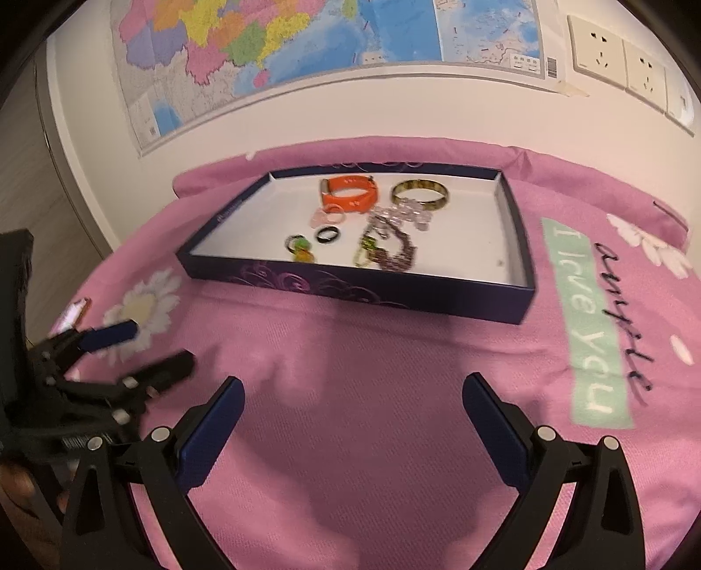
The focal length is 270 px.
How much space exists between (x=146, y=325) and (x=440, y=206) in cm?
30.6

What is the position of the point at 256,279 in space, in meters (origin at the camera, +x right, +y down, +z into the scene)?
(-0.075, -0.019, 0.201)

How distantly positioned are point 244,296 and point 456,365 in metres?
0.164

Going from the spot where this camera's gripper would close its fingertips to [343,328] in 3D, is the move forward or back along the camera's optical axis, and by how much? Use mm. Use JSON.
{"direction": "forward", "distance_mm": 38}

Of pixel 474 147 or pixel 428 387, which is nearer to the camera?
pixel 428 387

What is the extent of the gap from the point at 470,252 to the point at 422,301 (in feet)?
0.243

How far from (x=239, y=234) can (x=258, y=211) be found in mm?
48

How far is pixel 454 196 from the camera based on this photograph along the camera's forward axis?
253 millimetres

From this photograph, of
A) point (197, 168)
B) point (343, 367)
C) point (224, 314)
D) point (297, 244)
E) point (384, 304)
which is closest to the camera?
point (343, 367)

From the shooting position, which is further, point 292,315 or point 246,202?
point 246,202

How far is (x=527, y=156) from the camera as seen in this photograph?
0.824ft

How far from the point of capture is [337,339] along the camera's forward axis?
162mm

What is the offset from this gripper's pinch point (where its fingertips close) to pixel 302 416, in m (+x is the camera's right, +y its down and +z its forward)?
(-0.028, 0.023, 0.002)

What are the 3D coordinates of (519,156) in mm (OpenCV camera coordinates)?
(215, -189, 256)

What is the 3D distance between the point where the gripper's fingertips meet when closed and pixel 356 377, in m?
0.014

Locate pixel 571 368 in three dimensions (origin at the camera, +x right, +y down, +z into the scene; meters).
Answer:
(0.129, 0.038, 0.115)

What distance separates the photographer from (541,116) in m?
0.215

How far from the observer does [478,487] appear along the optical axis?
0.091 m

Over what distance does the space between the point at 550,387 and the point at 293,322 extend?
16.5 centimetres

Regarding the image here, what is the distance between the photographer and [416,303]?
0.160 meters

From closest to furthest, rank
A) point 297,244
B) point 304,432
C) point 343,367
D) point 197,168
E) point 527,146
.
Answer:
point 304,432
point 343,367
point 297,244
point 527,146
point 197,168

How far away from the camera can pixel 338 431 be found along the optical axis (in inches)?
4.86

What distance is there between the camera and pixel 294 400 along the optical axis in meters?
0.138

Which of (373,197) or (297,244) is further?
(373,197)

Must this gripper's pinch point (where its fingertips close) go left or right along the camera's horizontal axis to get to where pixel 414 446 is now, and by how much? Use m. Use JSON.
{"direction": "right", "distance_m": 0.028}

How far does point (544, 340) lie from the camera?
13.3 centimetres

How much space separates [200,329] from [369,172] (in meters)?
0.245
